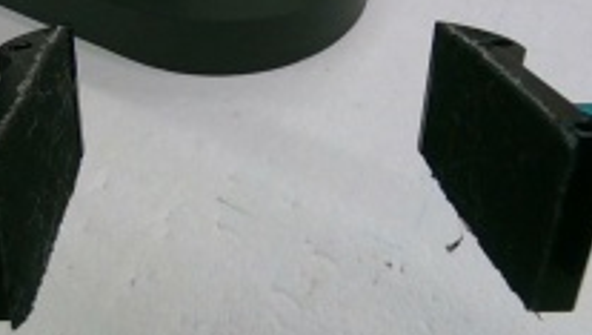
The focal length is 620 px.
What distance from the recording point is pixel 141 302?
0.196 meters

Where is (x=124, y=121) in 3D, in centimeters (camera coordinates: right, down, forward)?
(-6.9, -1.8, 24.3)

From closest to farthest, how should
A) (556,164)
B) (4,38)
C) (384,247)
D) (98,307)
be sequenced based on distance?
(556,164) < (98,307) < (384,247) < (4,38)

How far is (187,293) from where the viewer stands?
20.0cm

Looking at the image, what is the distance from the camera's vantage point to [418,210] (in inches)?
8.99

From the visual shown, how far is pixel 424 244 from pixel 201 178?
0.080m

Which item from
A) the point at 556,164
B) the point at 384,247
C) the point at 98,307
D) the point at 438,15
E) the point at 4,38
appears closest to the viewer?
the point at 556,164

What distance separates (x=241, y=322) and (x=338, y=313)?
0.030m

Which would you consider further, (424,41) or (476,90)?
(424,41)

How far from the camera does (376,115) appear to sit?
256 millimetres

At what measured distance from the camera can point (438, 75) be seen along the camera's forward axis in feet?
0.365

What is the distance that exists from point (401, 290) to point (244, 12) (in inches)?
6.03

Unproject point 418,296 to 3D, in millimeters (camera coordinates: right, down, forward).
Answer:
(37, 39, 207)

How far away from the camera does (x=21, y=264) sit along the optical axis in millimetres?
80

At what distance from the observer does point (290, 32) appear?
25.8cm

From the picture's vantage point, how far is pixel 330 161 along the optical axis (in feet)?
0.784

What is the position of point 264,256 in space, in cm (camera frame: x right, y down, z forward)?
(-1.1, 2.9, 21.1)

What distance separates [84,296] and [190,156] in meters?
0.066

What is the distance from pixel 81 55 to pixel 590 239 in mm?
233

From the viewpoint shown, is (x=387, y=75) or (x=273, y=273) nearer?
(x=273, y=273)

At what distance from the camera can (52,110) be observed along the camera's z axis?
9.2 centimetres

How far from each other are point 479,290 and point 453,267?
10 millimetres

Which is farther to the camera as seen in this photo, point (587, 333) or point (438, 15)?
point (438, 15)
